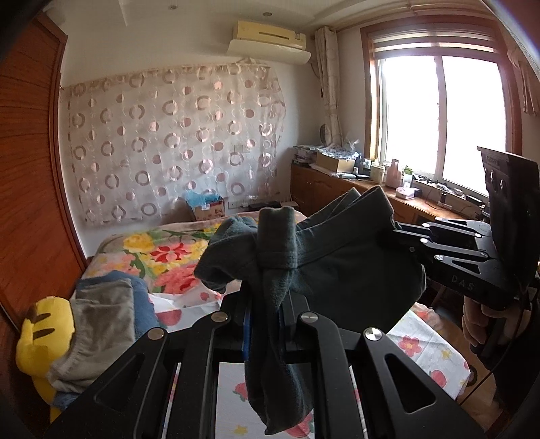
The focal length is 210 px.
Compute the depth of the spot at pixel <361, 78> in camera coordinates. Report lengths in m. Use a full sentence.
The z-distance from the camera to the spot at pixel <361, 78> is 1.477 m.
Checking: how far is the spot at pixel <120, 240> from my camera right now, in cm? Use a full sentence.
The distance from the camera to the spot at pixel <120, 240> is 103.7 cm.
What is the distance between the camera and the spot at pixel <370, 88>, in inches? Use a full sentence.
The estimated depth of the spot at pixel <370, 88> from the camera is 57.2 in.
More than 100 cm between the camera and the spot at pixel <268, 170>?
Yes.
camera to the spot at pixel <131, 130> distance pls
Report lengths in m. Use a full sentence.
From where the picture was taken, the spot at pixel <131, 130> is about 1.390 m away.
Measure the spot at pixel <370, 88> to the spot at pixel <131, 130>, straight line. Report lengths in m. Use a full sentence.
From the spot at pixel <370, 88> to the spot at pixel <131, 130> it is 2.188 m.
